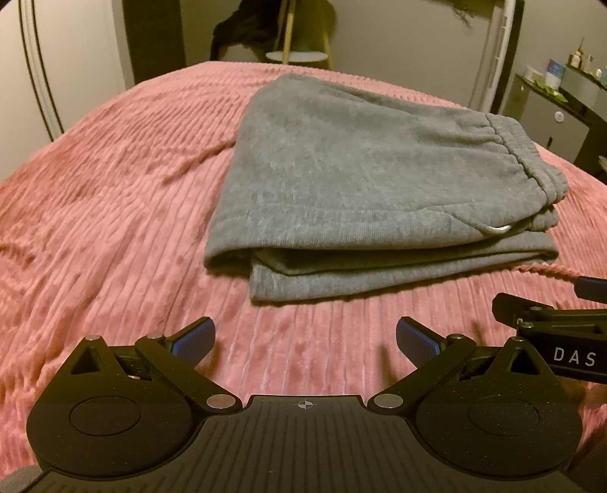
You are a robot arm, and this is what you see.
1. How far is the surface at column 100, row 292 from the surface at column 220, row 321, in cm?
It's about 11.1cm.
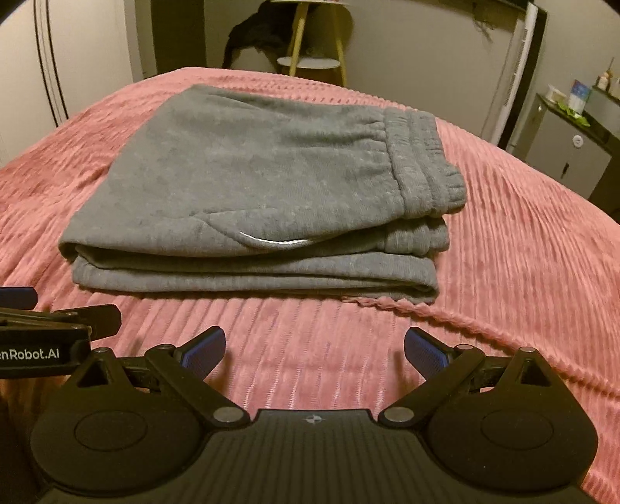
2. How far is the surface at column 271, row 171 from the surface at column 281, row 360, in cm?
It's about 14.6cm.
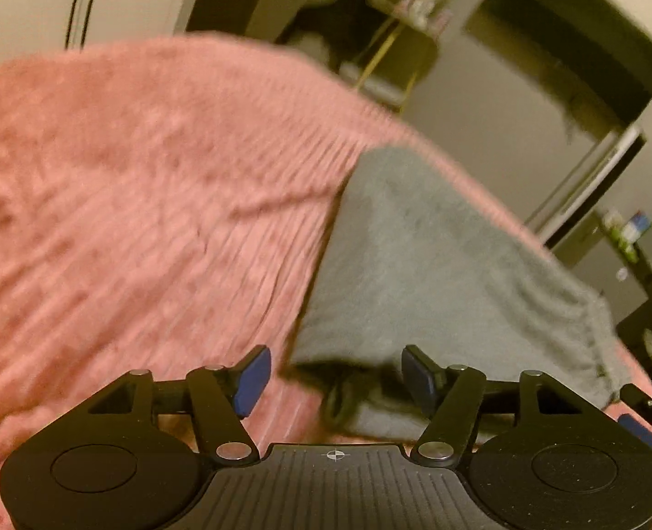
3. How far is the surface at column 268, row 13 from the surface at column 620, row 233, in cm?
It's about 262.9cm.
